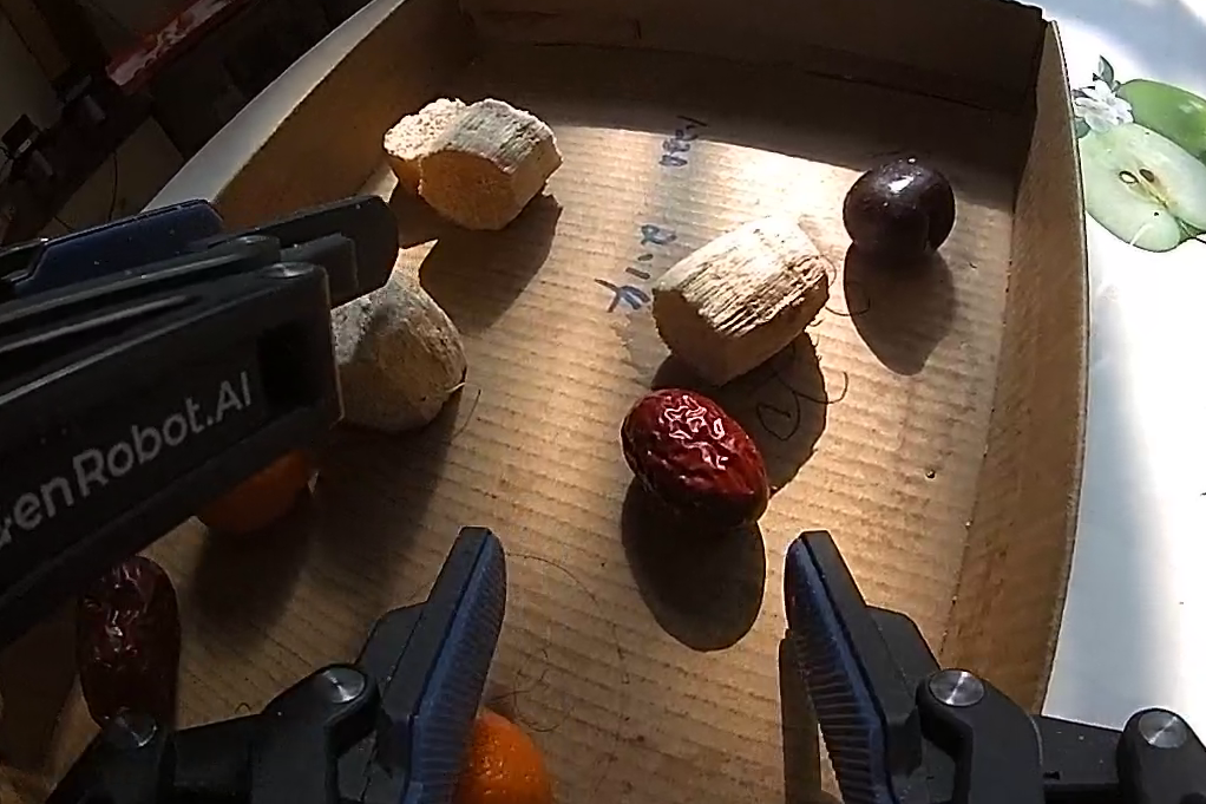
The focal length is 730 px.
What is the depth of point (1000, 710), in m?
0.070
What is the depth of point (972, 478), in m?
0.135
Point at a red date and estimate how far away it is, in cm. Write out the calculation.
Pixel: (694, 457)
Endpoints: (637, 402), (755, 520)
Size in the image = √((755 − 637)² + (520 − 402)²) = 167 px
Actual size ≈ 3.1 cm
Distance from the camera = focal length × actual size / size in the image = 730 × 3.1 / 167 = 13.6 cm
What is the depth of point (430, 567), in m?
0.142
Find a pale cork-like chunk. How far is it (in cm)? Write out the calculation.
Pixel: (753, 286)
Endpoints: (670, 347), (816, 246)
Size in the image = √((816 − 670)² + (347 − 246)²) = 178 px
Actual size ≈ 3.6 cm
Distance from the camera = focal length × actual size / size in the image = 730 × 3.6 / 178 = 14.8 cm
